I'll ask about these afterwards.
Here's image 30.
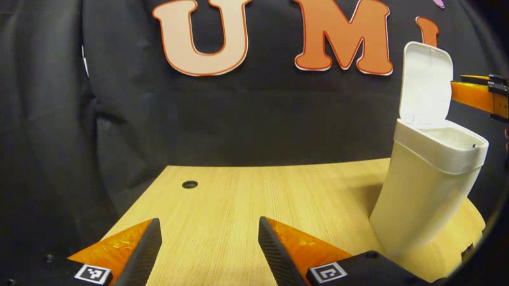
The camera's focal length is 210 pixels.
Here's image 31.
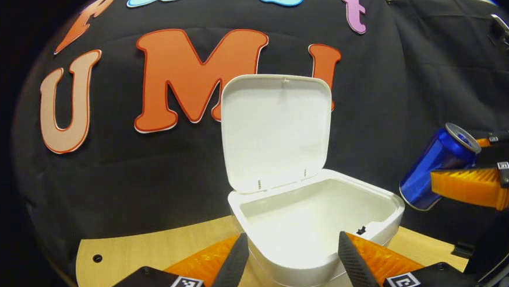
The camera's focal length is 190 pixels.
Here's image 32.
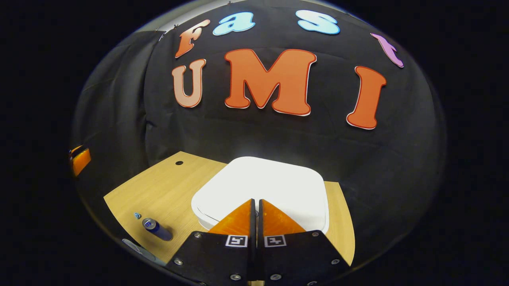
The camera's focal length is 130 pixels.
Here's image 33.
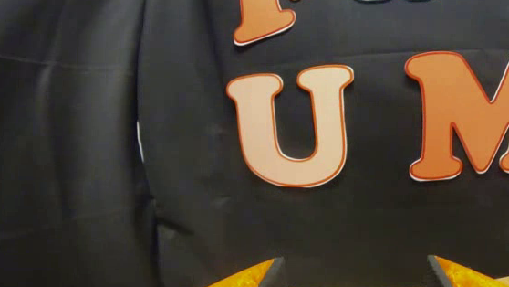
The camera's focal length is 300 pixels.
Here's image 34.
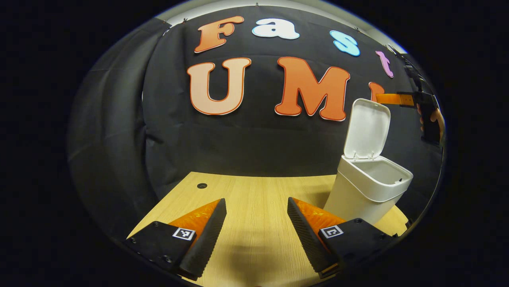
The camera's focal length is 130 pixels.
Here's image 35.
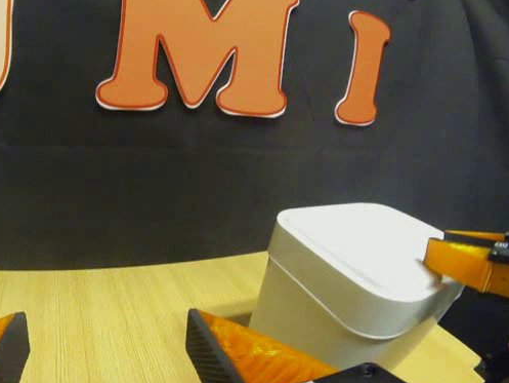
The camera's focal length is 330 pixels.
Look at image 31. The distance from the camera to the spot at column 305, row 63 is 54 centimetres.
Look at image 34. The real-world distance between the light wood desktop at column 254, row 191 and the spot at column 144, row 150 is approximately 58 centimetres.
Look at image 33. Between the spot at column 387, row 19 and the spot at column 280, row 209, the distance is 54 centimetres.
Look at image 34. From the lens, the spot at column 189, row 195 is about 50 centimetres away.
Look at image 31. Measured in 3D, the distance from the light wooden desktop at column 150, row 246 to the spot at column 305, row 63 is 83 centimetres.
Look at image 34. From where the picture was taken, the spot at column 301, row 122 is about 53 centimetres away.
